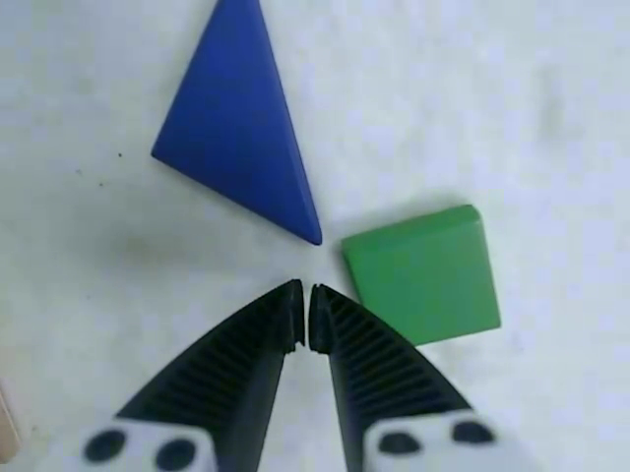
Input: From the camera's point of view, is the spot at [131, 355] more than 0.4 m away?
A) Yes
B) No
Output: B
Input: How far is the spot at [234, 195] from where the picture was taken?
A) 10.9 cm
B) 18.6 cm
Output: A
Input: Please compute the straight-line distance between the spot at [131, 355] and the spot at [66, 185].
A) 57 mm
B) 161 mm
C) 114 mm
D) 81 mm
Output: A
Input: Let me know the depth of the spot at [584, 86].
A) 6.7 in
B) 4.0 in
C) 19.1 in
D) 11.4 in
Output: B
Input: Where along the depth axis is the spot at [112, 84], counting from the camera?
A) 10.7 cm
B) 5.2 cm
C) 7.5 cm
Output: A
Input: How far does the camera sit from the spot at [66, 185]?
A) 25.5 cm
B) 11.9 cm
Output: B
